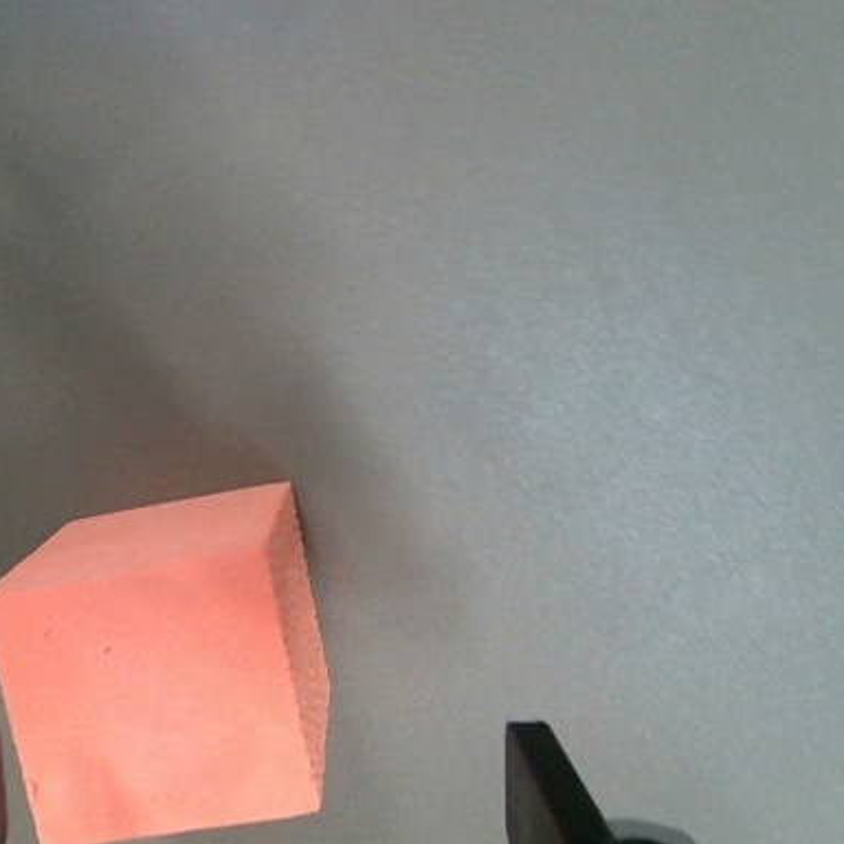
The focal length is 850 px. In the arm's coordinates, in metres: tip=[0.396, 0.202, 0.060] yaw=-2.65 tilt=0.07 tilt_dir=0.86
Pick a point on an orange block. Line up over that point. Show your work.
Orange block: pixel (165, 697)
Going straight down, the gripper lands at: (262, 712)
Offset right in the image ≈ -0.020 m
Offset up in the image ≈ 0.003 m
Image right, in the arm's axes = (cos(yaw), sin(yaw)) = (cos(-2.65), sin(-2.65)) = (-0.882, -0.472)
Image up, in the arm's axes = (-sin(yaw), cos(yaw)) = (0.472, -0.882)
Move = offset right × image right + offset up × image up = -0.020 × (-0.882, -0.472) + 0.003 × (0.472, -0.882) = (0.019, 0.007) m
Goal = tip + move = (0.396, 0.202) + (0.019, 0.007) = (0.415, 0.209) m
Length of the move = √(0.019² + 0.007²) = 0.02025 m
Lined up before moving (within 0.02 m)? 0.02025 ≥ 0.02, so no
